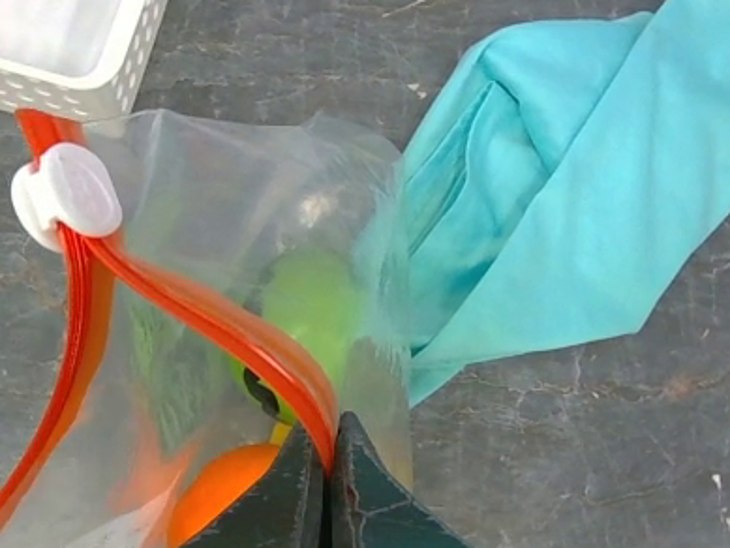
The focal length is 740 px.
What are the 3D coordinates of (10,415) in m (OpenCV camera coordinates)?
(-0.193, 0.077, 0.384)

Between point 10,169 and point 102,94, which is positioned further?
point 10,169

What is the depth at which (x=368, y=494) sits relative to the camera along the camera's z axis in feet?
0.321

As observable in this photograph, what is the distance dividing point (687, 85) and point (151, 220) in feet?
1.026

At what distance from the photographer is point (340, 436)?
5.02 inches

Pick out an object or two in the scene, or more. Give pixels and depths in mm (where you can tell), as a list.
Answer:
- red-orange zipper (207, 308)
- white slider (66, 196): 115 mm

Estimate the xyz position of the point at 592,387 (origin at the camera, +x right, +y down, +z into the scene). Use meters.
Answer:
(0.131, 0.066, 0.424)

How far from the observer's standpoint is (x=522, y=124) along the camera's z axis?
435mm

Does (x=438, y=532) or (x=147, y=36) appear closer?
(x=438, y=532)

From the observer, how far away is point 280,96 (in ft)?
1.456

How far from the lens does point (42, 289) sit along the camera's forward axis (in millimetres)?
402

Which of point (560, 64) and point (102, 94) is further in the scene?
point (560, 64)

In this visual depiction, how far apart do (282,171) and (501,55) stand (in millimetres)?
138

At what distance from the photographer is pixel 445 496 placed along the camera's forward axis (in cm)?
40.0

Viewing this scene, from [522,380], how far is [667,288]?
0.098m

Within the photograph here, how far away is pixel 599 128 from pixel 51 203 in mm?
352

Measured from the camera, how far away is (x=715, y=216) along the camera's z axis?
43.2 cm

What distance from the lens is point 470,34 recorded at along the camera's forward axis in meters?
0.467
